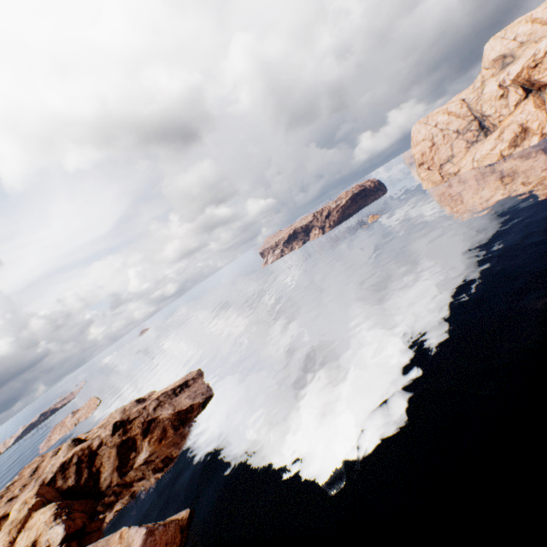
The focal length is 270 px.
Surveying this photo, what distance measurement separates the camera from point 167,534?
1235 inches

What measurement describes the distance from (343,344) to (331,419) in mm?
17561

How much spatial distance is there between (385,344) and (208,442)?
124 ft

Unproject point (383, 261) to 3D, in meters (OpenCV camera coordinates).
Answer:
(31.97, -3.36, 79.62)

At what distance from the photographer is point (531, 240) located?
48844 millimetres

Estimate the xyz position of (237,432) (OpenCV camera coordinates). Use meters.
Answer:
(-6.56, 28.78, 49.38)

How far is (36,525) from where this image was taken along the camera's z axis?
46.3 metres

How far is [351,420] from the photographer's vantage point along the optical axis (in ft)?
122

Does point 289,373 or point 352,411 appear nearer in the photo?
point 352,411

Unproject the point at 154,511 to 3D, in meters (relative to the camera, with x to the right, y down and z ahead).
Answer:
(-19.17, 38.27, 43.97)

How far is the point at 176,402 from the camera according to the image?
66562mm

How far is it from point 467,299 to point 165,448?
6612 centimetres

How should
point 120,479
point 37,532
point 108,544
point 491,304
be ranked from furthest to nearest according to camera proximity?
1. point 120,479
2. point 37,532
3. point 491,304
4. point 108,544

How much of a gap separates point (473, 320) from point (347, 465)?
27.2 m

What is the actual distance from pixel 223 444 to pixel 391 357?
1295 inches

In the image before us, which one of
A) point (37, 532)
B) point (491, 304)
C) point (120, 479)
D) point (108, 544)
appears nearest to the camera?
point (108, 544)

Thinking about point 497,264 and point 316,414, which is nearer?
point 316,414

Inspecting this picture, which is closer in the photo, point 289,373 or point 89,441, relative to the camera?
point 289,373

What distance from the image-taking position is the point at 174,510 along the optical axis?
41.6 meters

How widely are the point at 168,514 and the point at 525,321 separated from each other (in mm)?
57371

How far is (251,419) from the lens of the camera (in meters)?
50.4

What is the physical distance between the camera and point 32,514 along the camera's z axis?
4916cm

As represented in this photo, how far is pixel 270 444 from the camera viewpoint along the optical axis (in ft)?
138
